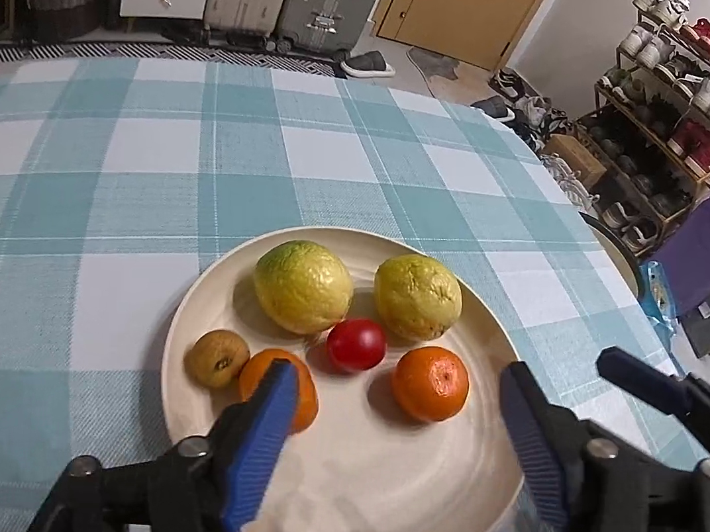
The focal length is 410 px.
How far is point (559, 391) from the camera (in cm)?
30.7
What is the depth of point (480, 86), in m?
2.377
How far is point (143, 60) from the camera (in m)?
0.373
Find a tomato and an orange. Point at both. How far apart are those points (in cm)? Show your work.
Tomato: pixel (355, 343), depth ≈ 23.1 cm
Orange: pixel (430, 383), depth ≈ 22.5 cm
Offset across the image ≈ 4.8 cm
Depth offset = 23.1 - 22.5 = 0.6 cm
Total distance = sqrt(offset across the image^2 + depth offset^2) = sqrt(4.8^2 + 0.6^2) = 4.8 cm
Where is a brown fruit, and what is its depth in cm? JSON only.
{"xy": [217, 358], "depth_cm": 18.7}
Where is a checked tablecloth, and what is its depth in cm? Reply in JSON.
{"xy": [79, 191], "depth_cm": 23.9}
